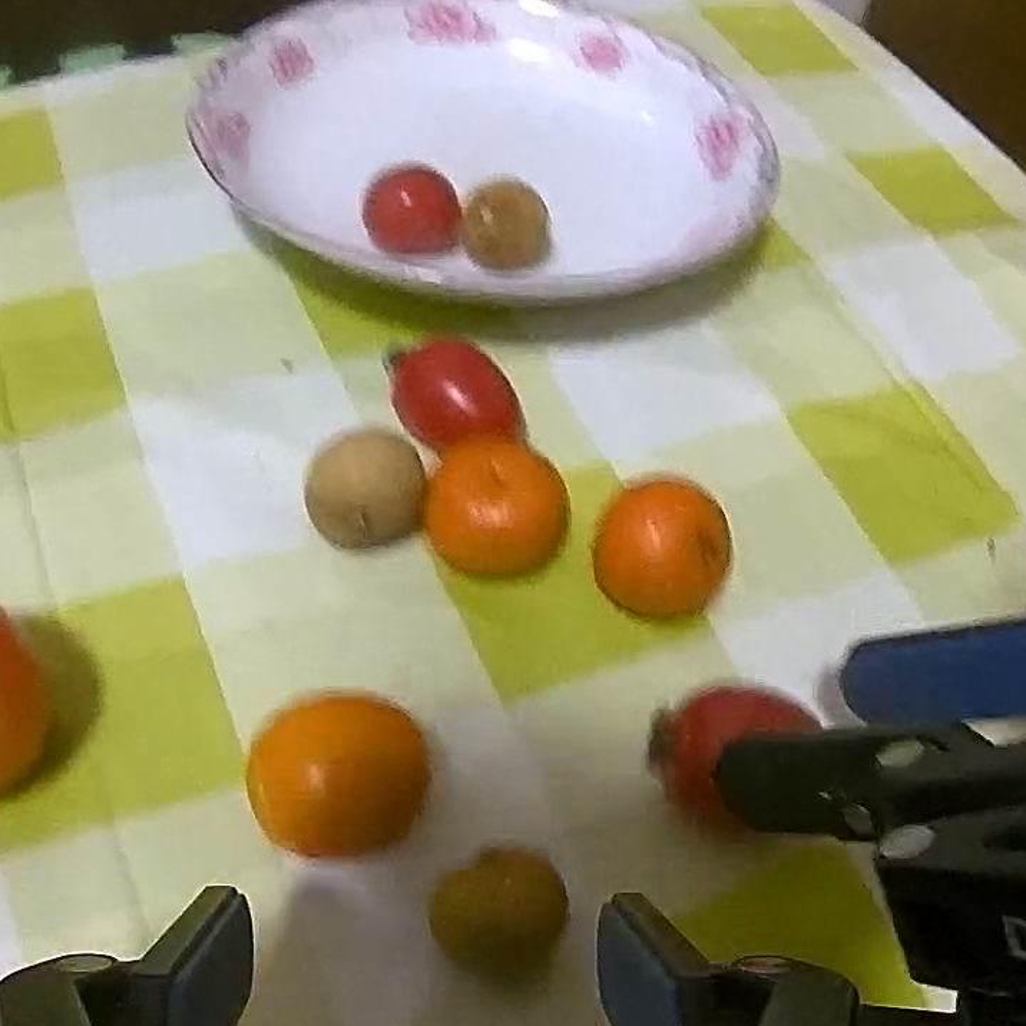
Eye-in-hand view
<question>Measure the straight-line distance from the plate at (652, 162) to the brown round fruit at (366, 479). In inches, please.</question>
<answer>roughly 7.2 in</answer>
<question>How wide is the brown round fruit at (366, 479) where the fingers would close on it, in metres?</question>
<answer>roughly 0.027 m</answer>
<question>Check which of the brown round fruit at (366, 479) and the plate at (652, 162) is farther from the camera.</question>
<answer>That's the plate.</answer>
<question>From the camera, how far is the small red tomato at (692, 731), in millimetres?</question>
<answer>That's 207 mm.</answer>
